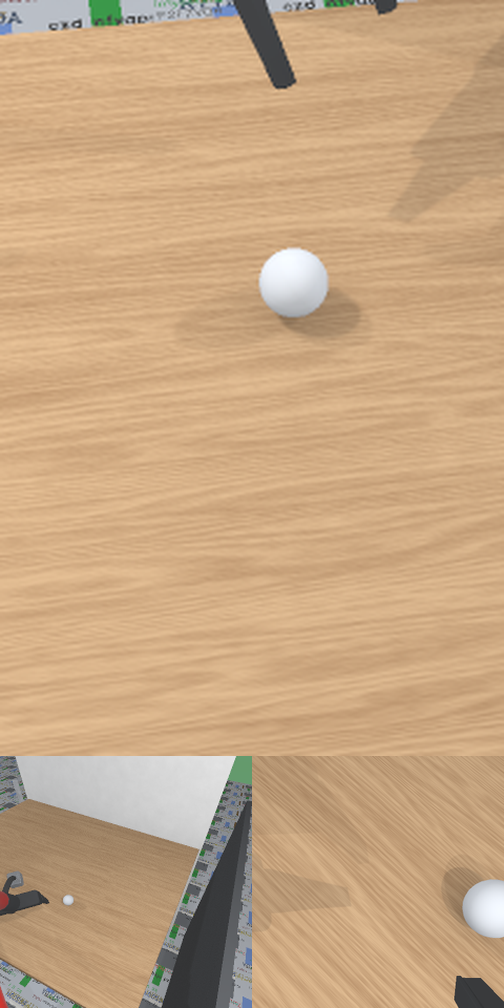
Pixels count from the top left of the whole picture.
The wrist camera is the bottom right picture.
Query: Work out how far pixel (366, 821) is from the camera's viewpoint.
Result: 26 cm.
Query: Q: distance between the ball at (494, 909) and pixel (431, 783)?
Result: 13 cm.
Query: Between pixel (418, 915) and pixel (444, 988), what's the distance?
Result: 5 cm.
